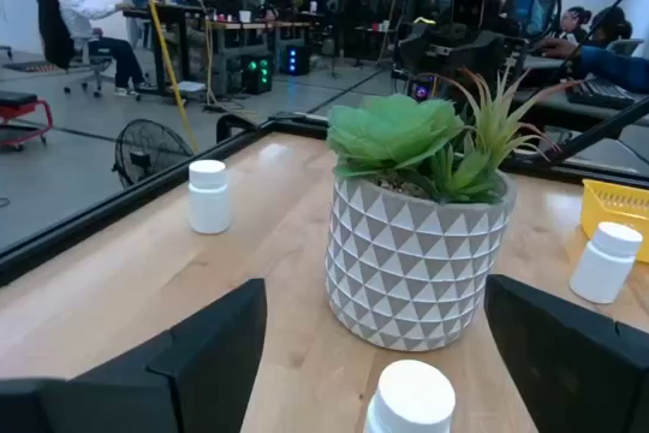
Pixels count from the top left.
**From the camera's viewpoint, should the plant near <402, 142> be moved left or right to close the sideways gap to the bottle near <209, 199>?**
left

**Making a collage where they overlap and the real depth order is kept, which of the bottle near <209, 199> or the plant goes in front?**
the plant

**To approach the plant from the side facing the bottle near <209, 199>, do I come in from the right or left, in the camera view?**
left

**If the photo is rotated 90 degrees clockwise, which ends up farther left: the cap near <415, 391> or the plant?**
the cap

